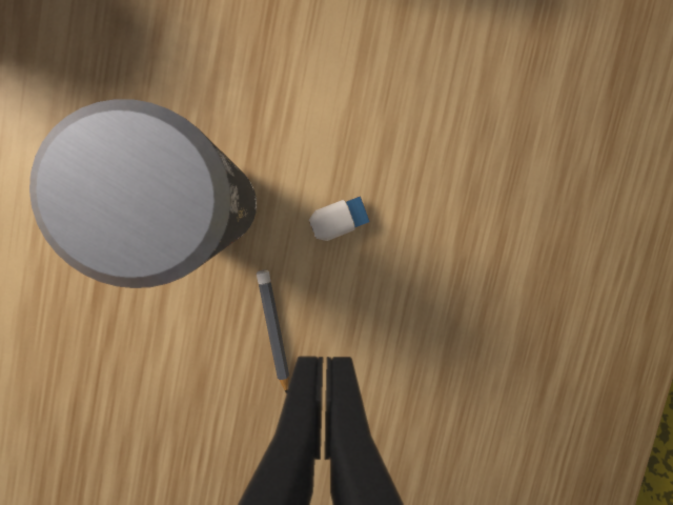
need distance the pencil located at (273, 327) to the plug located at (338, 219)
Answer: around 0.082 m
Answer this for the image: the can located at (137, 194) closer to the camera than the pencil located at (273, 327)? (Y/N)
Answer: Y
Figure out whether the point at (610, 445) or the plug located at (338, 219) is nearer the camera.
Answer: the plug located at (338, 219)
camera to the point at (290, 264) distance pls
Answer: around 0.243 m
please estimate depth for the point at (357, 369)
Answer: around 0.259 m
Say how far the point at (415, 500) is from the can located at (137, 194).
Answer: around 0.295 m
